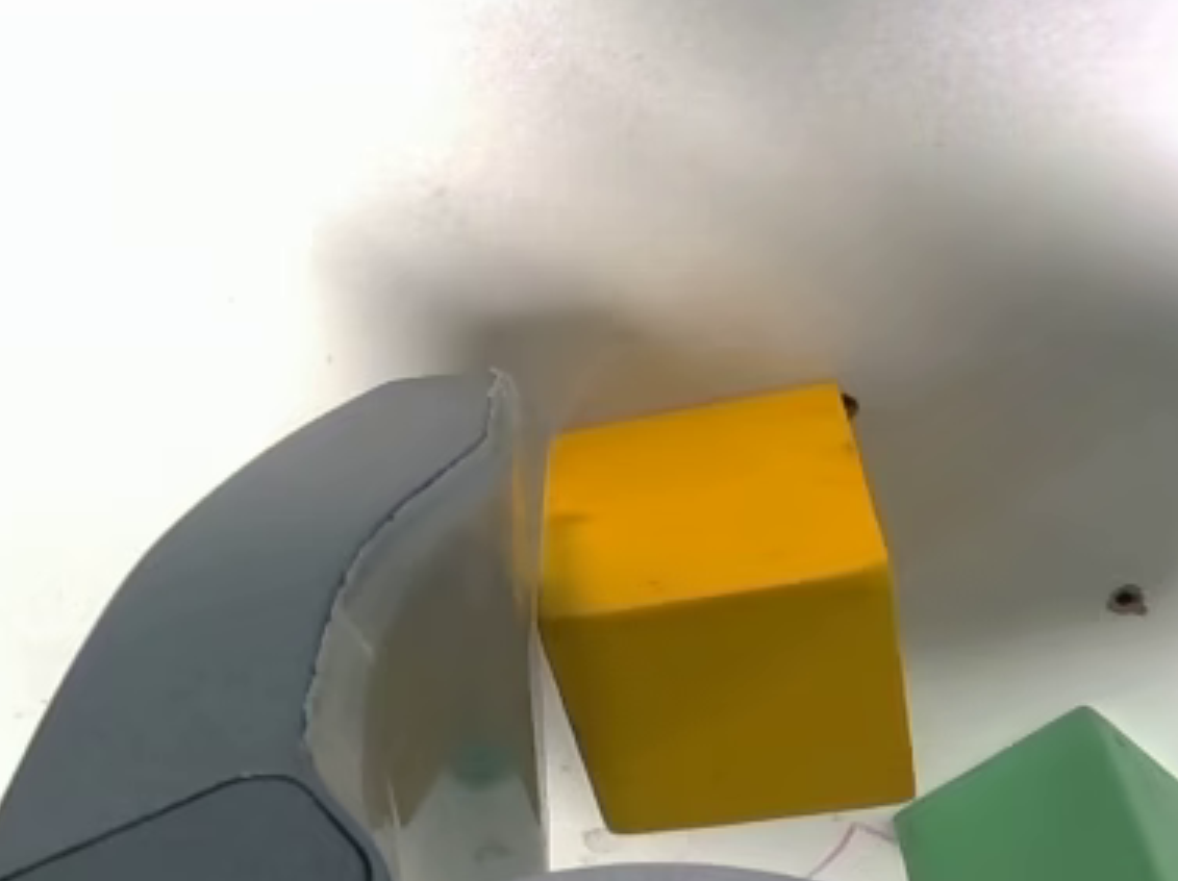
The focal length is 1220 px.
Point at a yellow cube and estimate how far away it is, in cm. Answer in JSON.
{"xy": [717, 592], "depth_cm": 13.5}
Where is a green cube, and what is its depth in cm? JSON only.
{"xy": [1063, 841], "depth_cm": 18.7}
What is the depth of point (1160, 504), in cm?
17.3
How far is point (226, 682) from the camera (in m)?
0.08
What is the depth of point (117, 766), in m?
0.08
